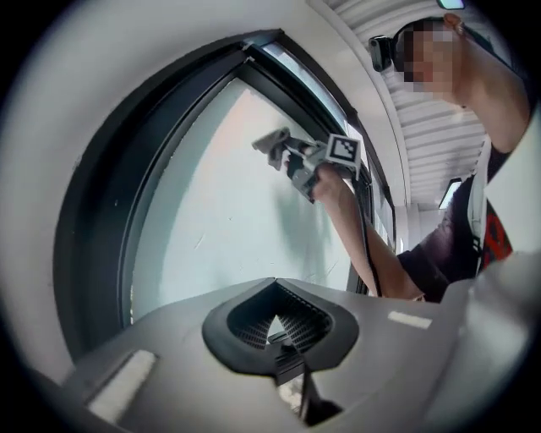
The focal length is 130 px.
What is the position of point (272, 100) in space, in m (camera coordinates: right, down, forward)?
(0.004, -0.401, 0.352)

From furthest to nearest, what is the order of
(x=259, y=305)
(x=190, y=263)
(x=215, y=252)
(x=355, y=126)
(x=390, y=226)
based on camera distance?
(x=390, y=226), (x=355, y=126), (x=215, y=252), (x=190, y=263), (x=259, y=305)

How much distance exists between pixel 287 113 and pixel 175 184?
0.44 m

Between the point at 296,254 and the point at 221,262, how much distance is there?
213 millimetres

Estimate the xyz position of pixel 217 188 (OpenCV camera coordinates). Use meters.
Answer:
(-0.109, -0.057, 0.244)

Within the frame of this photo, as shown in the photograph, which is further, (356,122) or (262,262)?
(356,122)

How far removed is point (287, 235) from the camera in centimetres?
34.6

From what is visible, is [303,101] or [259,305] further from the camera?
[303,101]

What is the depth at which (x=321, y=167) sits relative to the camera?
0.25 metres

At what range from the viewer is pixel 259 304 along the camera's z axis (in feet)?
0.26

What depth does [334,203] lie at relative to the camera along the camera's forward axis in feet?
0.82

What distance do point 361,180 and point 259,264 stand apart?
716mm

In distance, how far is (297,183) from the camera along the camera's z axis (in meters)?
0.28

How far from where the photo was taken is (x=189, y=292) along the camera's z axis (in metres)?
0.19

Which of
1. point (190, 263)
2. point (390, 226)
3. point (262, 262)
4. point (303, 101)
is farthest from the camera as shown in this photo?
point (390, 226)

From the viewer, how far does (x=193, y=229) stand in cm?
21.2

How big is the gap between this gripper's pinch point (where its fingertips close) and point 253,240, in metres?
0.18

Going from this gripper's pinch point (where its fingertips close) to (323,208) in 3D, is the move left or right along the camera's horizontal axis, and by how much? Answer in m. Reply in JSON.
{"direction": "right", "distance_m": 0.190}

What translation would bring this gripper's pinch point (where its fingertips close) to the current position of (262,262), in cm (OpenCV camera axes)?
(-2.9, 5.6, 18.1)

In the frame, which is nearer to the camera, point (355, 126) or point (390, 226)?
point (355, 126)

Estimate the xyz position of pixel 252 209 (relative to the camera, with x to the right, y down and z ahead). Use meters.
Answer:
(-0.044, -0.015, 0.288)

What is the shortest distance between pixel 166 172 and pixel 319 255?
48.7 cm

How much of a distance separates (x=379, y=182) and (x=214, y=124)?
240.7 centimetres

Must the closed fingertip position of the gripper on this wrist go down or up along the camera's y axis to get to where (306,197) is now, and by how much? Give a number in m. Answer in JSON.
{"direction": "up", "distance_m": 0.096}

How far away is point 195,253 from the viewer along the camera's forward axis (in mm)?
209

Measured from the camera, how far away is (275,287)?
9.5 centimetres

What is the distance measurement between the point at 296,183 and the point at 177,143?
0.26 meters
